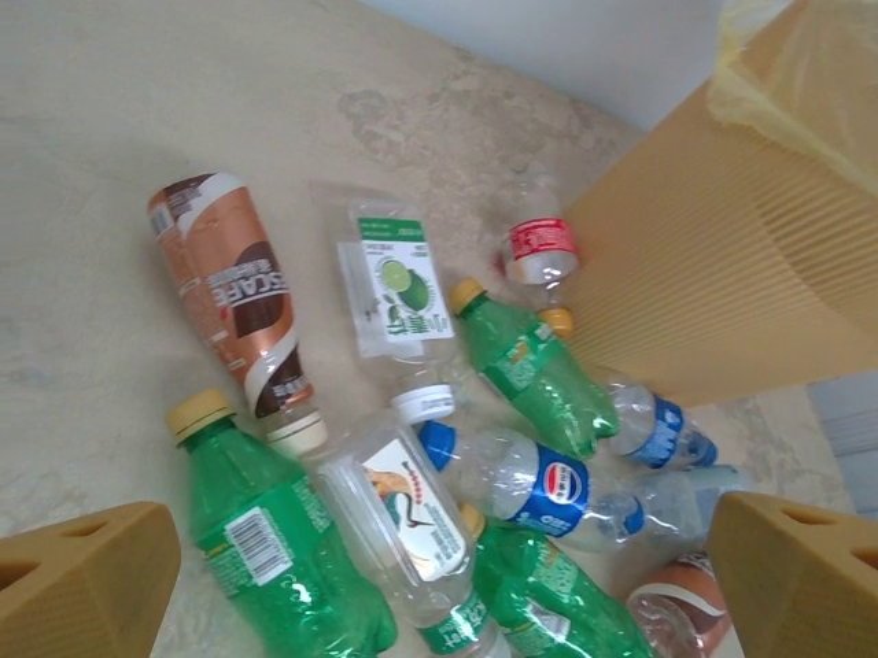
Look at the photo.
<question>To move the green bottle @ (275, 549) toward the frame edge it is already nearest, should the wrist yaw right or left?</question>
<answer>Right</answer>
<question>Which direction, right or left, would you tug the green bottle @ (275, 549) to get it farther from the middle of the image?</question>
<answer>Left</answer>
